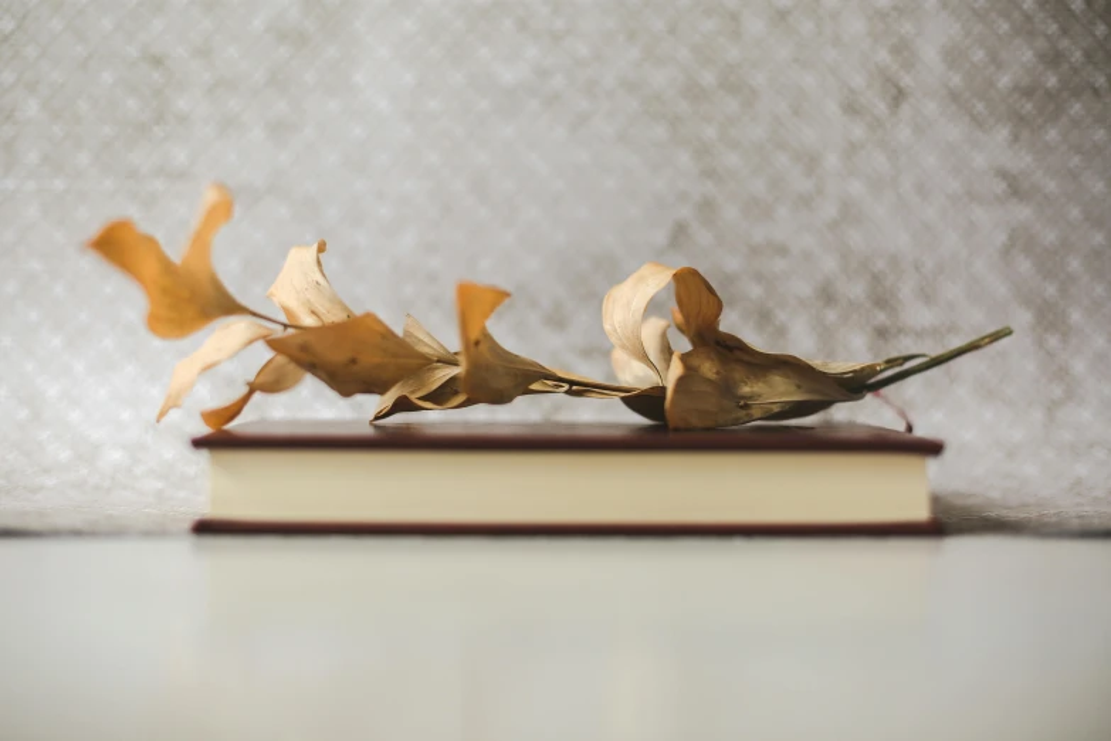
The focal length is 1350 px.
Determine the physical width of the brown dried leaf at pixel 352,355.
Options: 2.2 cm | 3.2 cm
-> 2.2 cm
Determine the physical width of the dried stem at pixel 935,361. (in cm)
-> 0.4 cm
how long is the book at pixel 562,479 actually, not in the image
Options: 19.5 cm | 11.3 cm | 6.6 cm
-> 19.5 cm
